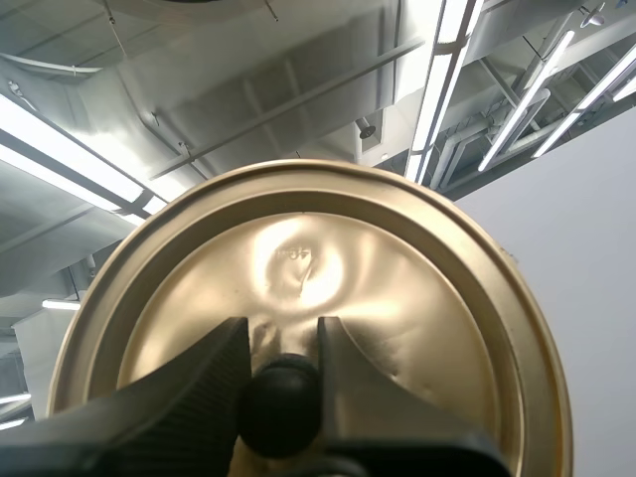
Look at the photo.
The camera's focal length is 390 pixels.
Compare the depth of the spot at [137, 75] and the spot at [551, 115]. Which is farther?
spot at [551, 115]
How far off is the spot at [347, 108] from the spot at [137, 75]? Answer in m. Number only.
1.06
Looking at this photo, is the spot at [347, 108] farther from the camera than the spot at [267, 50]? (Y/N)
Y.
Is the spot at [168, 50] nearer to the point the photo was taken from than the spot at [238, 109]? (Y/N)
Y.
